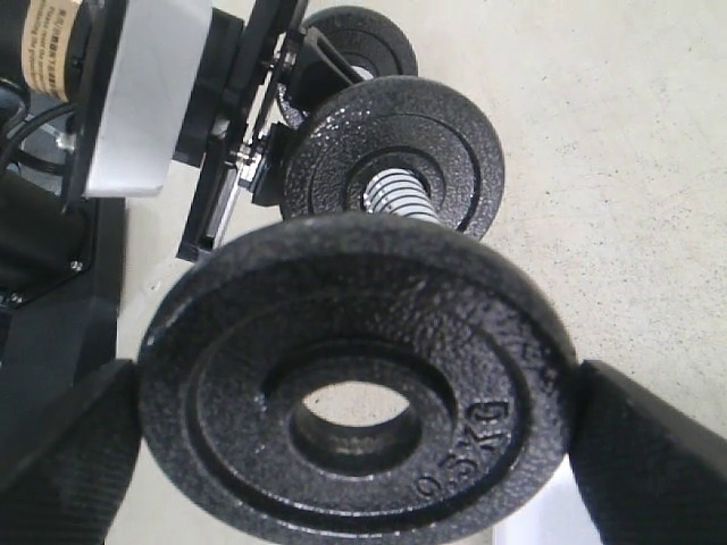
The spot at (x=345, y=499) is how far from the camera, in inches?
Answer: 4.2in
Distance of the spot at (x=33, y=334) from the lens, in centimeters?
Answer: 44.4cm
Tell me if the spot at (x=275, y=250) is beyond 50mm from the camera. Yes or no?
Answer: yes
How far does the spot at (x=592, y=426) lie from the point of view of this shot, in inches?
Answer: 3.9in
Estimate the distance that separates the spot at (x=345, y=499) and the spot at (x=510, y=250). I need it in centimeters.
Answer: 21.9cm
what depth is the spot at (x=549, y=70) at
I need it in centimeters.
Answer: 33.9cm
